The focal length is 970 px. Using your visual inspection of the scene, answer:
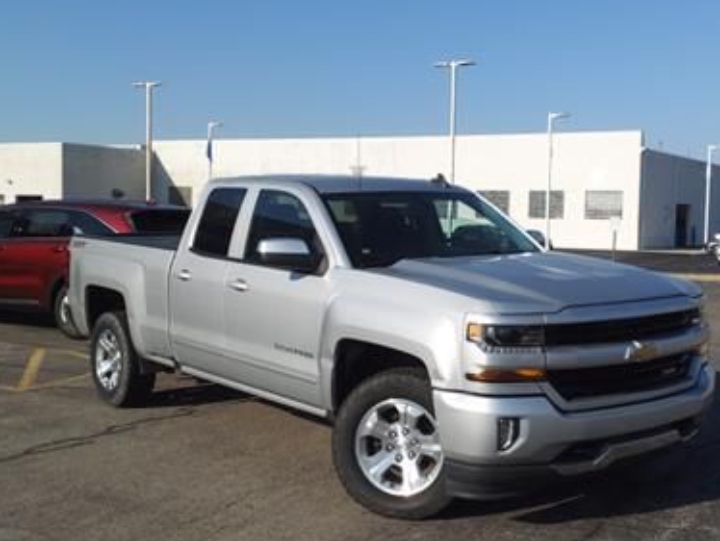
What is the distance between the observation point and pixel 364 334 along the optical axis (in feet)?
17.4

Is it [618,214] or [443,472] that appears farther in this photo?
[618,214]

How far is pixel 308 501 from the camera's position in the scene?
224 inches

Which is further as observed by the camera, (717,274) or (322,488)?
(717,274)

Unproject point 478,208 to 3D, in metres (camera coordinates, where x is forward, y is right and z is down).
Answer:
(6.84, 0.84, -0.44)

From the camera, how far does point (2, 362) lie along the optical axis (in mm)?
10708

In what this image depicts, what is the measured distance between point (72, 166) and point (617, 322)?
200 ft

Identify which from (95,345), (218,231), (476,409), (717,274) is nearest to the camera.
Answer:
(476,409)

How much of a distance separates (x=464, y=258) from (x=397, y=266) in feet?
1.74

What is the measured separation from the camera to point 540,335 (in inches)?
185

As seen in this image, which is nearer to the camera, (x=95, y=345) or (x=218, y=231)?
(x=218, y=231)

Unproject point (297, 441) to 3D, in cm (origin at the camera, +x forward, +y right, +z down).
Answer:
(706, -44, 123)

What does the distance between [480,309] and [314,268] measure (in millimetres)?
1415

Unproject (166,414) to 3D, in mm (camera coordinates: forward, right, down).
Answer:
(8016, -1557, 1164)

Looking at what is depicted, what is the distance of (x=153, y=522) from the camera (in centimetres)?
544

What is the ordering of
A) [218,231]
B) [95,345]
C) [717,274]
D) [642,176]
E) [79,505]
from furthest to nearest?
[642,176] → [717,274] → [95,345] → [218,231] → [79,505]

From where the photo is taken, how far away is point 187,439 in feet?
23.7

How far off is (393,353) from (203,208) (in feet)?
7.86

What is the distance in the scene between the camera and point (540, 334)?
469 centimetres

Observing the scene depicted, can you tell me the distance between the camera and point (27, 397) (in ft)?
29.0

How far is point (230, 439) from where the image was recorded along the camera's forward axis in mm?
7182

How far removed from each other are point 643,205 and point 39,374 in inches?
1896

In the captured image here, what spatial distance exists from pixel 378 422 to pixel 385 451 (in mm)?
161
